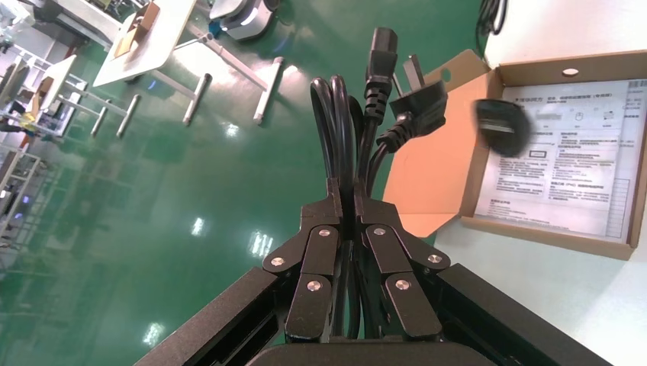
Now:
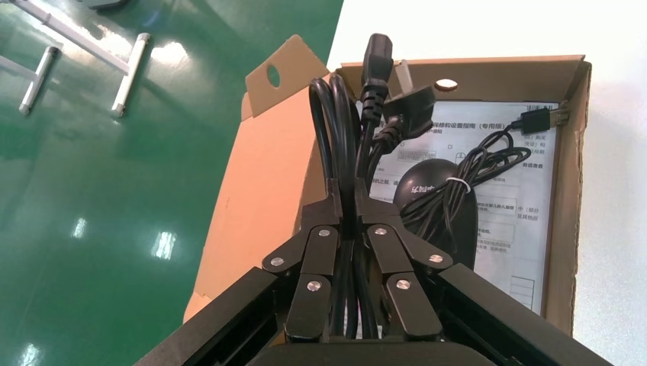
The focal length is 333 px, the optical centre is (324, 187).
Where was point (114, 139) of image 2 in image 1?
[251, 144]
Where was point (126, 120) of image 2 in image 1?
[263, 127]
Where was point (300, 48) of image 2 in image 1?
[469, 56]
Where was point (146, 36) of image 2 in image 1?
[280, 59]
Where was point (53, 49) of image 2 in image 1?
[206, 75]
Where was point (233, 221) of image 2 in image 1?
[413, 168]
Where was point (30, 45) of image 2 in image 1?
[190, 72]
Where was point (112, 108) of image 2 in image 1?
[254, 117]
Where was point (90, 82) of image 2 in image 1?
[235, 98]
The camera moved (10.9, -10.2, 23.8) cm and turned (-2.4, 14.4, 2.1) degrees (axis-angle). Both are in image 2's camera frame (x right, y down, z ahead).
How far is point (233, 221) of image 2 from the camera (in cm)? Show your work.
Same point in image 1: (413, 168)
Lens distortion: small
With the camera's turn undone = (413, 168) rotated by (2.4, -14.4, -2.1) degrees = (326, 153)
Shift in x = 326 - 233 = 93 px
Pixels from centre = 326 - 324 = 2 px
Depth = (focal length * move right - pixels from centre * move ahead) / shift = (333 * 10.9 - 2 * 23.8) / 93 = (3629.7 - 47.6) / 93 = 3582.1 / 93 = 38.5 cm
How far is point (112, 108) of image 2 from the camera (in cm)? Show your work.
Same point in image 1: (254, 117)
Lens distortion: small
With the camera's turn undone = (254, 117) rotated by (2.4, -14.4, -2.1) degrees = (155, 100)
Shift in x = 155 - 112 = 43 px
Pixels from centre = 155 - 324 = -169 px
Depth = (focal length * move right - pixels from centre * move ahead) / shift = (333 * 10.9 - (-169) * 23.8) / 43 = (3629.7 - (-4022.2)) / 43 = 7651.9 / 43 = 178.0 cm
